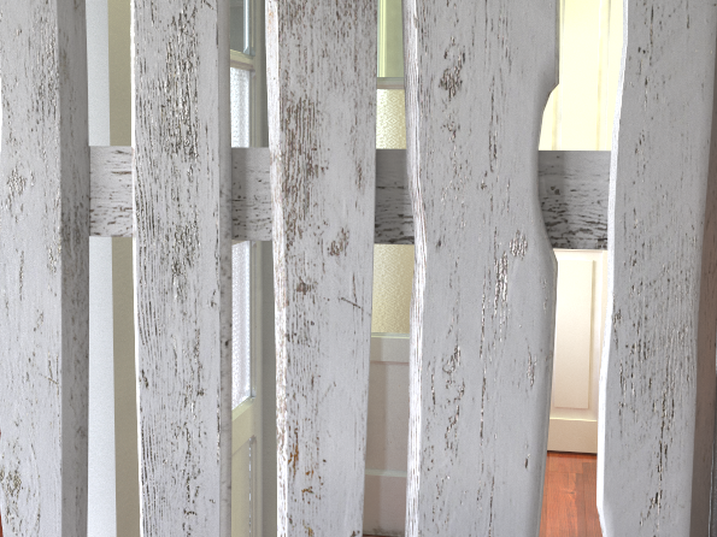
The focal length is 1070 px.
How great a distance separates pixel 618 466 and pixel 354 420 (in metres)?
0.33

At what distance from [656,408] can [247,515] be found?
1.75 m

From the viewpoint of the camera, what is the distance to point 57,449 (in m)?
1.44

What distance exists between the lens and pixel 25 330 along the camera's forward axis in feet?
4.67

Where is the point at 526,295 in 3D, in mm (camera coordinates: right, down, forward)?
(203, 33, 1294)

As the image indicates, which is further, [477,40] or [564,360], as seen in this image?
[564,360]

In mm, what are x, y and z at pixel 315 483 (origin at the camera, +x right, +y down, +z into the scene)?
(-56, 275, 1371)

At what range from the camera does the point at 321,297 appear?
134 cm

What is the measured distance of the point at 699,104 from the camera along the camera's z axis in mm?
1231

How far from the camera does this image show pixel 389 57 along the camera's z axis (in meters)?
3.62

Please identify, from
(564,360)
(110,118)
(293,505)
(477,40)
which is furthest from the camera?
(564,360)

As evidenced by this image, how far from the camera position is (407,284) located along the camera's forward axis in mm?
3703

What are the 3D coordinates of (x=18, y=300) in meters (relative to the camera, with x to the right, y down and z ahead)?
(-0.45, 0.04, 1.42)

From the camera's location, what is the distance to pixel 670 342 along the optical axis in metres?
1.27

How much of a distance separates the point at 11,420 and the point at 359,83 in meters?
0.65

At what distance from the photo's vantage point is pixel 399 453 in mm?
3783

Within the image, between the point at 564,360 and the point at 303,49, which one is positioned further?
the point at 564,360

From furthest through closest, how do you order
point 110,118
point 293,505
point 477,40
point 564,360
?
point 564,360 > point 110,118 > point 293,505 > point 477,40

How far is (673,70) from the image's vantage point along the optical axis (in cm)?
123

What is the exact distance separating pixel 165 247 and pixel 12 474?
39 cm

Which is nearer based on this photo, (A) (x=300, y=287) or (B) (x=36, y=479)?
(A) (x=300, y=287)

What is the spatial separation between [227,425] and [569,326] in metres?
3.54

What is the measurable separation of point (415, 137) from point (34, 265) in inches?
21.0
